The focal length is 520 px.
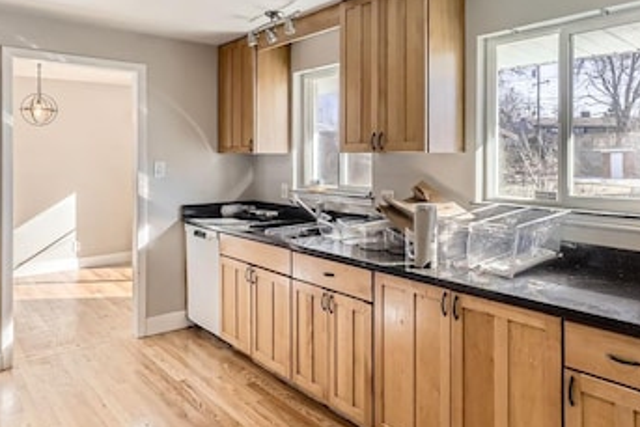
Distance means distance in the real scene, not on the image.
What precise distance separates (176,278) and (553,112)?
10.1ft

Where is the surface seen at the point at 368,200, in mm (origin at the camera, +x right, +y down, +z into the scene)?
(329, -95, 3380)

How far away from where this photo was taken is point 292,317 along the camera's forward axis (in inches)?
118

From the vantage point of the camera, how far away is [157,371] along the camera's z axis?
3.44 m

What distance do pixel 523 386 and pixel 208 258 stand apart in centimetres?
260

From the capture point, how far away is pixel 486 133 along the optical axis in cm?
263

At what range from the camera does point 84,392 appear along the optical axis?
321 centimetres

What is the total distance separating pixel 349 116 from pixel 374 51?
1.36ft

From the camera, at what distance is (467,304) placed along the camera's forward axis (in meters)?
1.98

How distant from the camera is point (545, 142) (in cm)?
241

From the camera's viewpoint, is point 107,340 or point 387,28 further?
point 107,340

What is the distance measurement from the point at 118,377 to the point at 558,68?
3.07 metres

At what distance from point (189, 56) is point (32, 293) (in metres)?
3.04

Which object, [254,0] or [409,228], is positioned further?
[254,0]

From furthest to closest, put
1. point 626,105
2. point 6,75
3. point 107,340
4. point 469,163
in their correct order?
1. point 107,340
2. point 6,75
3. point 469,163
4. point 626,105

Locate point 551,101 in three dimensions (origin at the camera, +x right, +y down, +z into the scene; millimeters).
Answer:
(1110, -538, 2368)

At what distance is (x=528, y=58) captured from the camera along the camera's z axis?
2448 mm

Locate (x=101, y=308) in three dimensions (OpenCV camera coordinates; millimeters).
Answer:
(-1930, 831, 4940)

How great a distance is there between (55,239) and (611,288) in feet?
20.6

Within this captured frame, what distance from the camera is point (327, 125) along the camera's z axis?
12.6 ft

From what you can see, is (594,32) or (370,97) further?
(370,97)

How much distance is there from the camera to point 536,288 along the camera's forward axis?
6.19 ft

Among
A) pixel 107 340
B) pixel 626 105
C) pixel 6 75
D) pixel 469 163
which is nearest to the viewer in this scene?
pixel 626 105
